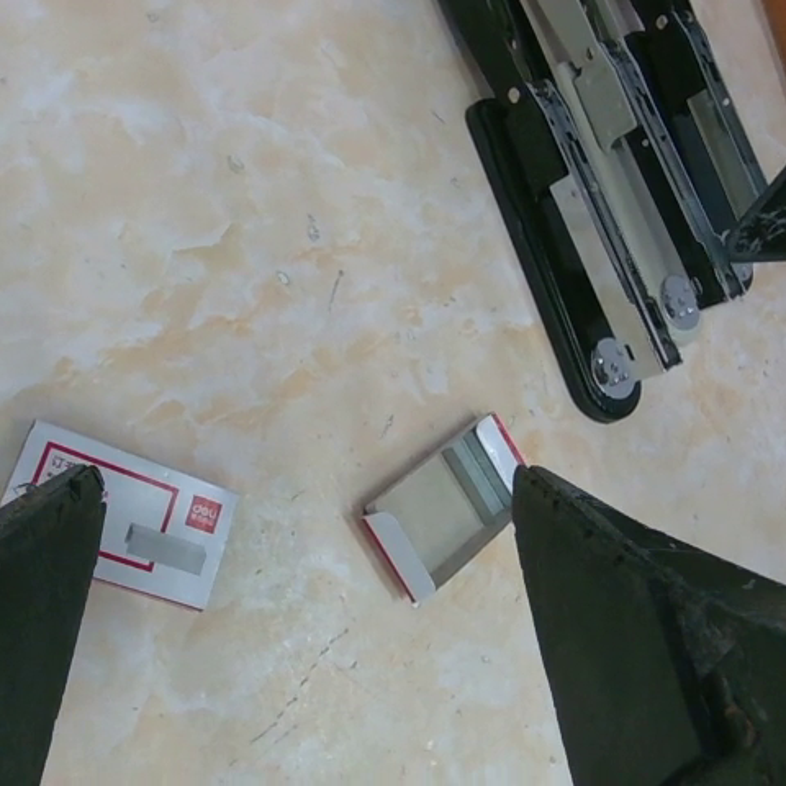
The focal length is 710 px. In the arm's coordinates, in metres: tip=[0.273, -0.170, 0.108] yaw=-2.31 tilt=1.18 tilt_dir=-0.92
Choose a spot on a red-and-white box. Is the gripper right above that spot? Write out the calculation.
Red-and-white box: at (171, 511)
Spot straight below the gripper: (199, 519)
Gap right in the image ≈ -0.010 m
Gap up in the image ≈ 0.002 m
Image right, in the arm's axes = (cos(yaw), sin(yaw)) = (cos(-2.31), sin(-2.31)) = (-0.674, -0.739)
Image up, in the arm's axes = (-sin(yaw), cos(yaw)) = (0.739, -0.674)
Move = gap right × image right + gap up × image up = -0.010 × (-0.674, -0.739) + 0.002 × (0.739, -0.674) = (0.008, 0.006) m
New position = tip + move = (0.273, -0.170) + (0.008, 0.006) = (0.281, -0.164) m
Distance to move = √(0.008² + 0.006²) = 0.010 m
Lined up (within 0.02 m)? 0.010 < 0.02, so yes
